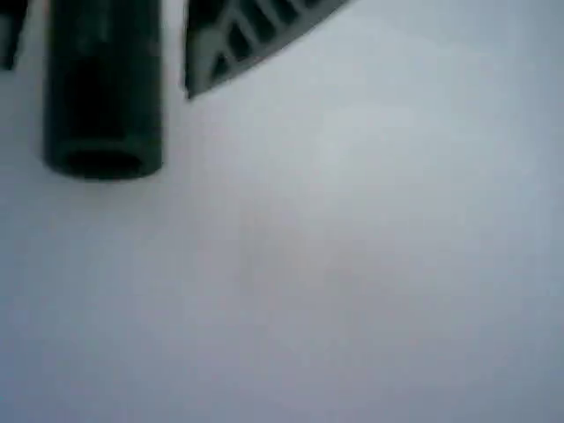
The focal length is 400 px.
### Pixel [483, 367] is how far from the camera? No need to be exact. Tell me briefly.
I'd say 169 millimeters.

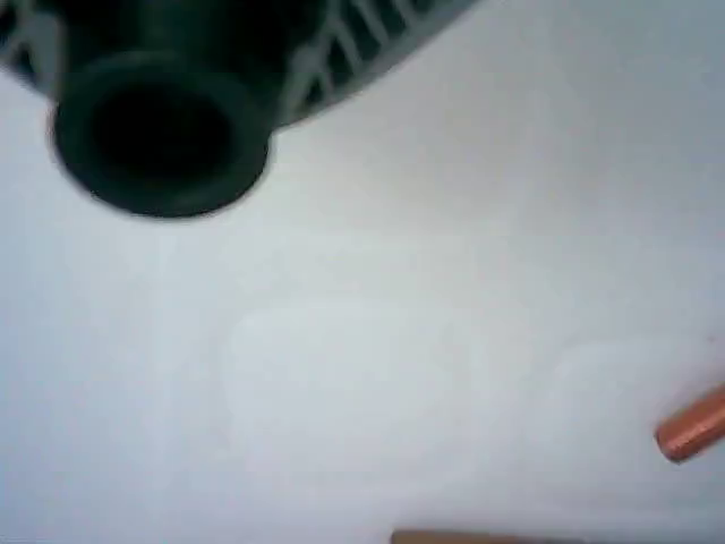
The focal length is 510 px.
### Pixel [407, 515] is how far from the camera? No need to be exact. Tell me briefly.
I'd say 171 millimeters.

